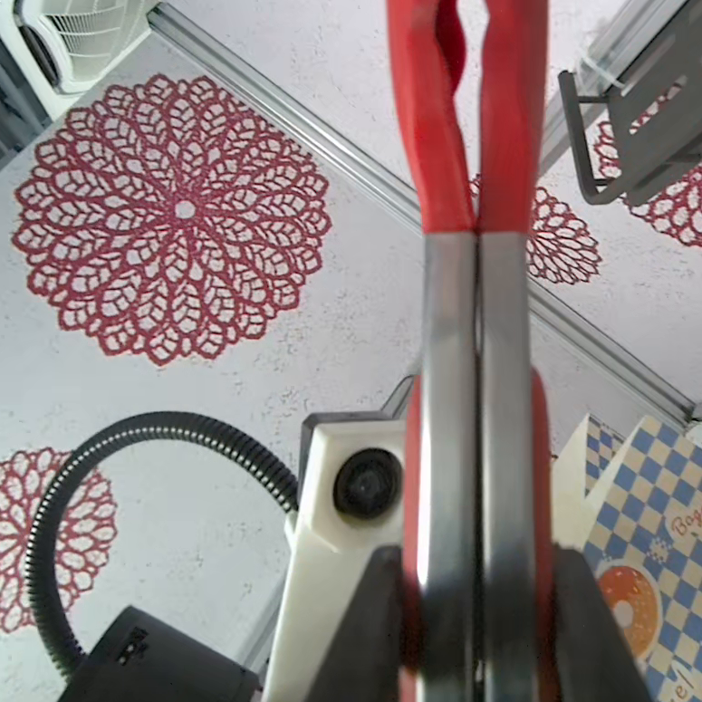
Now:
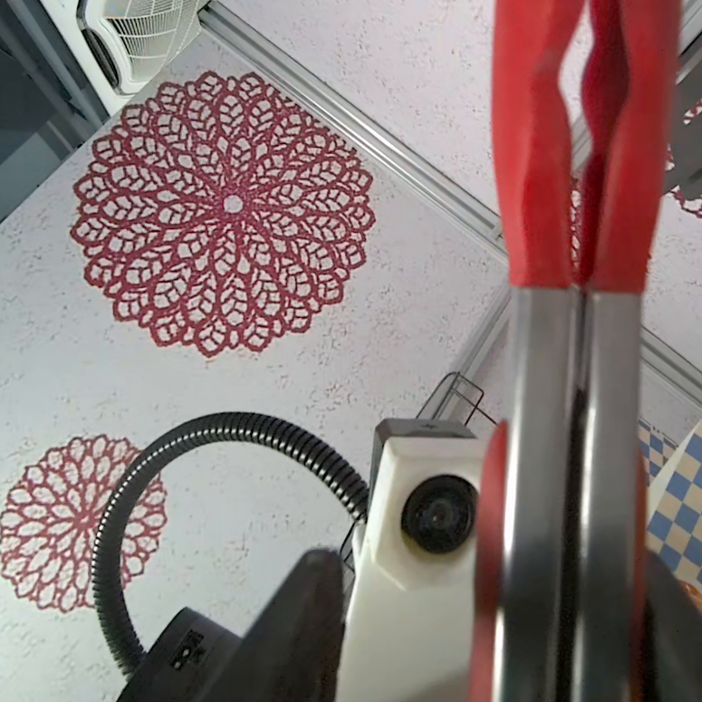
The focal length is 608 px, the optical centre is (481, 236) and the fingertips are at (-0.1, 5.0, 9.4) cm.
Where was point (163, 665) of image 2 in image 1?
[107, 662]
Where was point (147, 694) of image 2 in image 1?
[90, 690]
